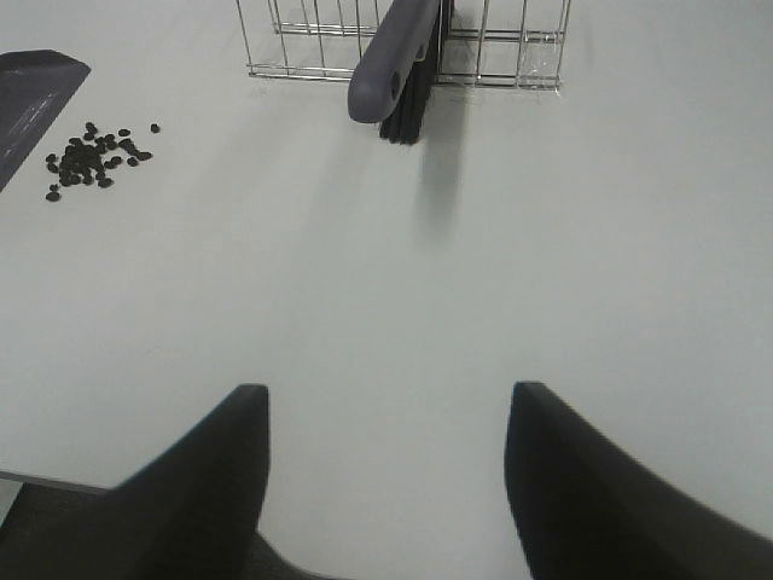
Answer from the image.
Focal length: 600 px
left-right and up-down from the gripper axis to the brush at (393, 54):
0.010 meters to the right, 0.062 meters up.
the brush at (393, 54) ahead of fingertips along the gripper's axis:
0.292 meters.
